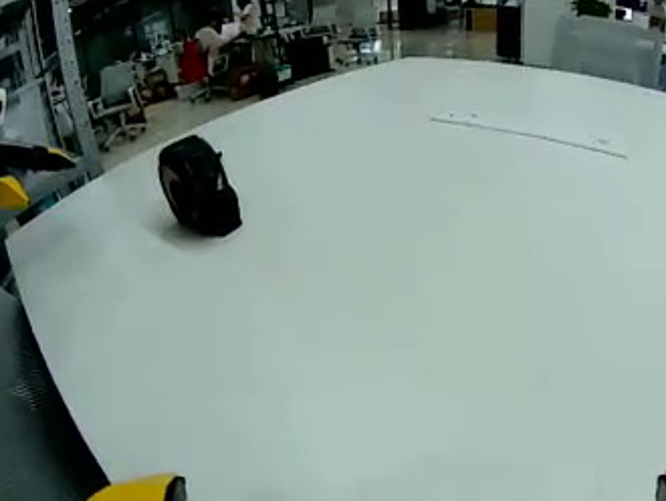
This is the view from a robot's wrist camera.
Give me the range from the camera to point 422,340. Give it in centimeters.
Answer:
Approx. 24.6 centimeters
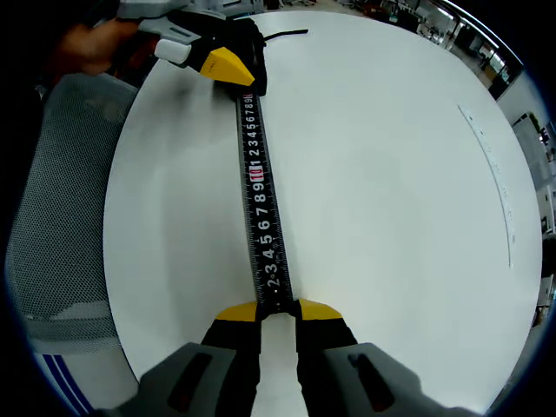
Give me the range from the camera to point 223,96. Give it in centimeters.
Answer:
Approx. 17.5 centimeters
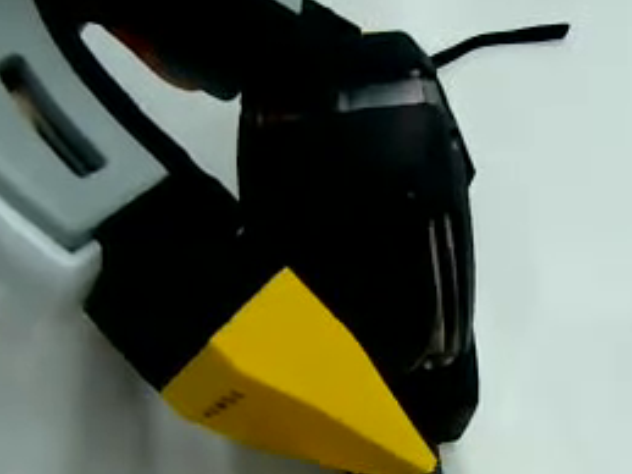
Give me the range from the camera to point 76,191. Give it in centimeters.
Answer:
Approx. 7.1 centimeters
